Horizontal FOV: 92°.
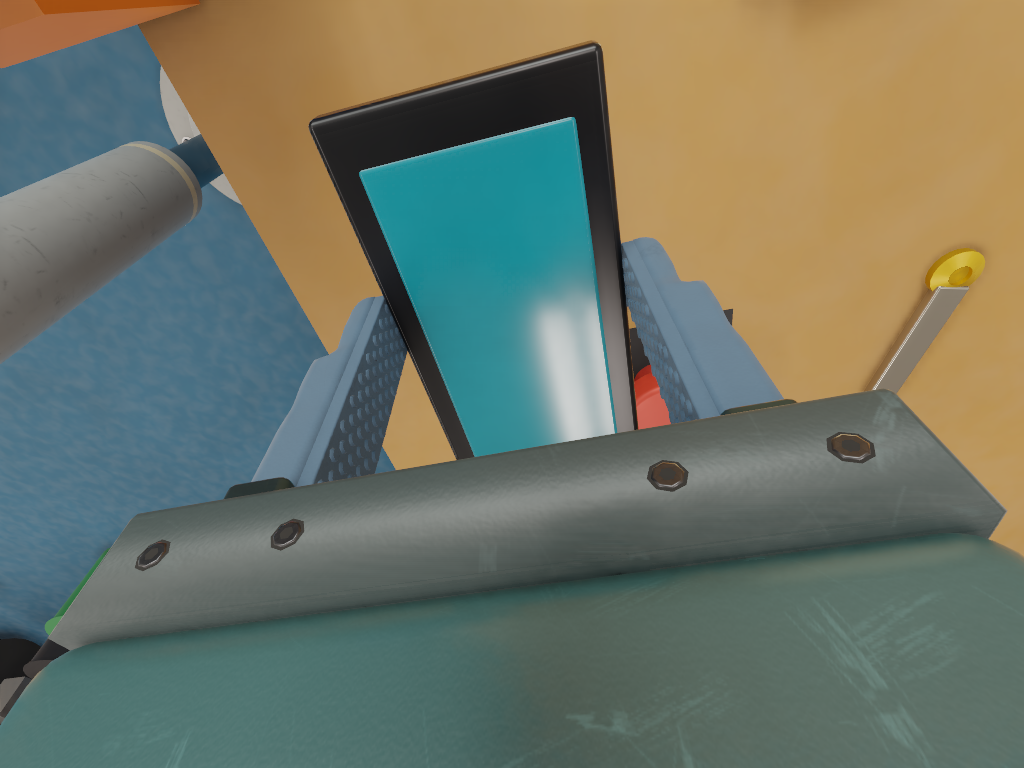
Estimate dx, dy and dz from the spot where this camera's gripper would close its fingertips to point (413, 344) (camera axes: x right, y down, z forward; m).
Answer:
(-0.029, 0.014, 0.004)

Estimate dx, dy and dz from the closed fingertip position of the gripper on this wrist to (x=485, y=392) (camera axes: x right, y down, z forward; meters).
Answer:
(-0.008, 0.029, 0.016)

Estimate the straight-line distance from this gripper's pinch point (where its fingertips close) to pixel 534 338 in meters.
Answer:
0.015

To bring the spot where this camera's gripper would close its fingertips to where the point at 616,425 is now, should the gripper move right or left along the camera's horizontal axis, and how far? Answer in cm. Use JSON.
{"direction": "right", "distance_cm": 3.9}

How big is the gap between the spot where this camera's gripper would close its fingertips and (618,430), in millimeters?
65

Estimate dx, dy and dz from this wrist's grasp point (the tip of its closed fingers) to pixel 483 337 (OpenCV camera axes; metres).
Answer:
(-0.007, 0.012, 0.001)

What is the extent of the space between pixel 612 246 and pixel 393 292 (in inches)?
2.49

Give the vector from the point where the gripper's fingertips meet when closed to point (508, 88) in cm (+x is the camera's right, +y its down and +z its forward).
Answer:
(0.1, -4.0, -4.0)

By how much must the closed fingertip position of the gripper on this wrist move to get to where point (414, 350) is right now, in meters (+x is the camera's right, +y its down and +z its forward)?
(-0.029, 0.016, 0.005)

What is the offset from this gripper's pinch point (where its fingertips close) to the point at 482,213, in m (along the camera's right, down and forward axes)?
(-0.006, -0.018, -0.023)

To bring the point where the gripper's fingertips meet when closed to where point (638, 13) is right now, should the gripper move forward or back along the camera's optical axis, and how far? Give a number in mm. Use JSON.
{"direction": "forward", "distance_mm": 90}

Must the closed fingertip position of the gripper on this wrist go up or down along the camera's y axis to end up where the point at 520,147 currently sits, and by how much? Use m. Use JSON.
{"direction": "up", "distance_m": 0.030}

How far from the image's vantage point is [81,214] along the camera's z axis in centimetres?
52.4

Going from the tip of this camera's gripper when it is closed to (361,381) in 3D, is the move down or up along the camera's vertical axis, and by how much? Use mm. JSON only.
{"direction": "down", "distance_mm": 26}

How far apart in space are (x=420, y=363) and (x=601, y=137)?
8.4cm

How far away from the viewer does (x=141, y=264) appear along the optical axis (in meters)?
1.243

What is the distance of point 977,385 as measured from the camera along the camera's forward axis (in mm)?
394

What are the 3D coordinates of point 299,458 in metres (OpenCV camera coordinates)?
(-0.042, 0.015, 0.097)

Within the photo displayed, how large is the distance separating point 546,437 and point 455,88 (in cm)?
11.3

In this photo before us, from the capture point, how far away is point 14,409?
155.0 centimetres
